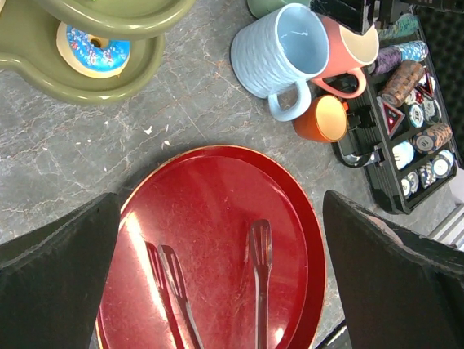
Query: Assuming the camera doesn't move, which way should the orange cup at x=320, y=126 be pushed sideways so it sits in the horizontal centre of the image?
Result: left
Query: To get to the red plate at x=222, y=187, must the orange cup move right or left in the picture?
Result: left
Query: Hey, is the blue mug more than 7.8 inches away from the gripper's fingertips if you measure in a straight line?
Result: yes
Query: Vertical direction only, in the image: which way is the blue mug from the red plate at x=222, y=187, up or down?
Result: up
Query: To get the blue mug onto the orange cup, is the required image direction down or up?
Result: down
